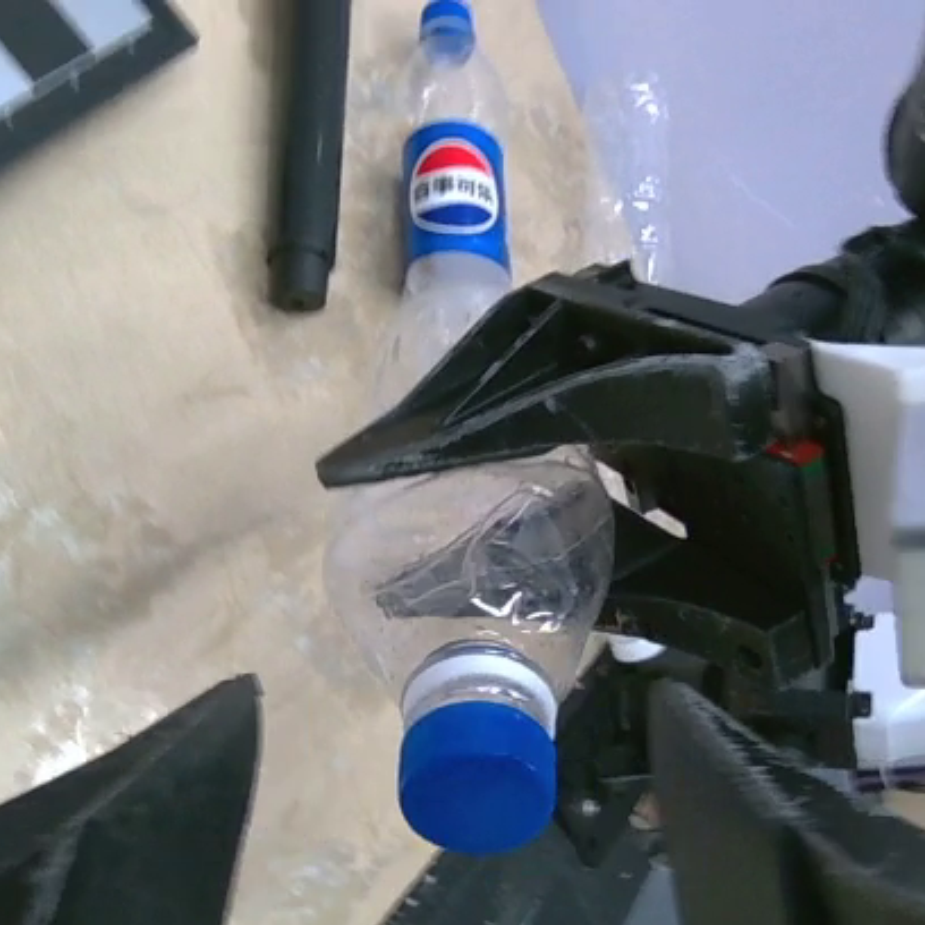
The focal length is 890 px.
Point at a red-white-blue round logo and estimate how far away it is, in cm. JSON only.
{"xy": [452, 191], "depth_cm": 44.0}
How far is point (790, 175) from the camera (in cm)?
63.6
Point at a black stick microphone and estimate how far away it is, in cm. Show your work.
Pixel: (307, 148)
Opposite edges: (280, 152), (341, 158)
Span in the image = √((341 − 280)² + (158 − 152)²) = 61 px
Real span ≈ 2.8 cm
Depth = focal length × real span / span in the image = 890 × 2.8 / 61 = 40.9 cm
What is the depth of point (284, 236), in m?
0.391
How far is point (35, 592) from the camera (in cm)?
30.3
